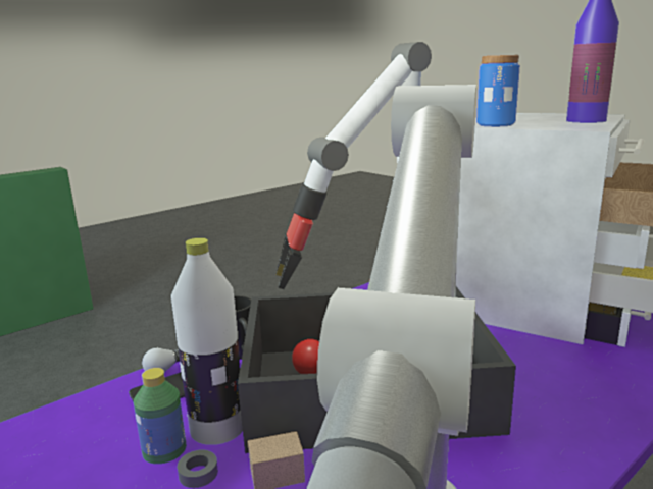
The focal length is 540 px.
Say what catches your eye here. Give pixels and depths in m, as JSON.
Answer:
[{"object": "box", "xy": [277, 462], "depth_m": 0.720}, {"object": "bulb", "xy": [160, 359], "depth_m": 0.994}, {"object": "jar", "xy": [498, 91], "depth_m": 1.041}, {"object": "ball", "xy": [306, 357], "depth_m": 0.954}]

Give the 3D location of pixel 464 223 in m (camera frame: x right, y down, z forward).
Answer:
(0.287, -0.043, 1.128)

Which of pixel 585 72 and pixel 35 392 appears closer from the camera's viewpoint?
pixel 585 72

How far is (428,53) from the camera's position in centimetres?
109.0

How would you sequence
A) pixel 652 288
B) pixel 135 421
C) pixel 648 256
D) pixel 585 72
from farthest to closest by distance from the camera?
pixel 648 256 → pixel 585 72 → pixel 652 288 → pixel 135 421

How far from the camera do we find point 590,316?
1.06 metres

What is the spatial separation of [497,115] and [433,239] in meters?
0.81

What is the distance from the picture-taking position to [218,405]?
0.80 metres

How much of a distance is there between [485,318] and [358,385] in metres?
0.98

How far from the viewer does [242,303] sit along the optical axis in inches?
43.21

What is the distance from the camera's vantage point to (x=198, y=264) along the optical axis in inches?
29.88

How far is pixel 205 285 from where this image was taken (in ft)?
2.48

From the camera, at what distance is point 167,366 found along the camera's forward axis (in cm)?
100.5

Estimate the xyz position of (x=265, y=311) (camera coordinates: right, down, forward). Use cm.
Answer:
(-11.7, 12.9, 104.5)

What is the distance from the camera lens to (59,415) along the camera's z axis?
907 millimetres

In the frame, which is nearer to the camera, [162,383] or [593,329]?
[162,383]

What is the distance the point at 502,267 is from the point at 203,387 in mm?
649

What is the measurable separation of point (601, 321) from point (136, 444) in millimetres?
868
